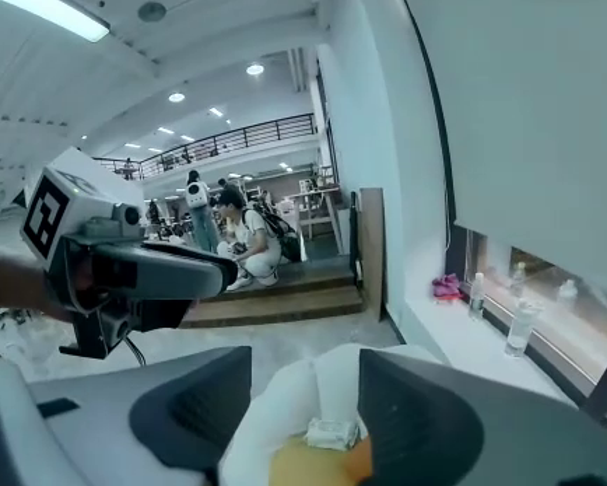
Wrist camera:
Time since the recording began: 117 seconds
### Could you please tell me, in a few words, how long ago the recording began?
117 seconds ago

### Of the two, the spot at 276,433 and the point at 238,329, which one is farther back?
the point at 238,329

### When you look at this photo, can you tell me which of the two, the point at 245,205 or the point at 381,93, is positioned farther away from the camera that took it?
the point at 245,205

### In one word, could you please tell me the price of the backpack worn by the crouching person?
Unknown

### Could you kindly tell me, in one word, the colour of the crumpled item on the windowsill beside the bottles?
Pink

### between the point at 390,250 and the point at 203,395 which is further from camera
the point at 390,250

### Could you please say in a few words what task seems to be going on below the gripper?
Possibly handling rubbish in a lined bin

